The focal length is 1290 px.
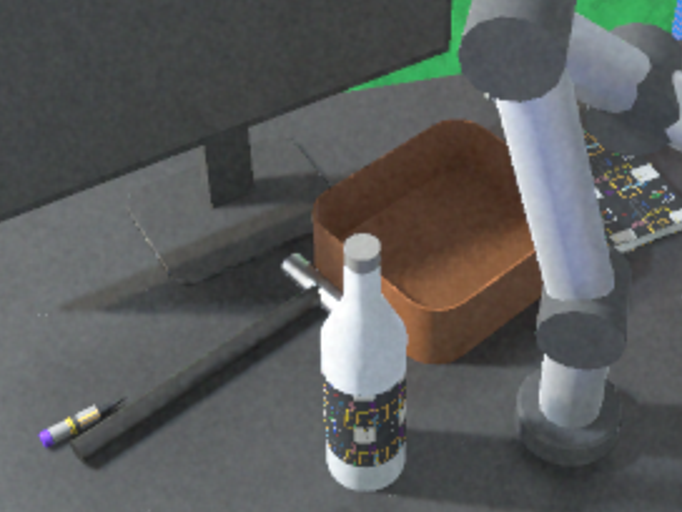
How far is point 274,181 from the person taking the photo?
5.061ft

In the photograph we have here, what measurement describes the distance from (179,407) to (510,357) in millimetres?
345

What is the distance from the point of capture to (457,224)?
1.496 metres

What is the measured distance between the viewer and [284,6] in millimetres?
1351

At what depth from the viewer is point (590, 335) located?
113.7cm

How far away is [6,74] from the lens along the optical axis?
1.235m

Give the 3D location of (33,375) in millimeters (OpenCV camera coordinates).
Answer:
(-314, 120, 1373)

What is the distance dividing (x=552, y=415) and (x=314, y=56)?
1.543 ft

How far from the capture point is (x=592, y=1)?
1928 mm

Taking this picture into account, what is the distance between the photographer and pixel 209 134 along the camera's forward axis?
1418 millimetres

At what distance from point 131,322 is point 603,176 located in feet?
1.868

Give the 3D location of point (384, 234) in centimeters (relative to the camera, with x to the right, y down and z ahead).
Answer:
(5.1, -2.5, 148.9)

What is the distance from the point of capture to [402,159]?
1482mm
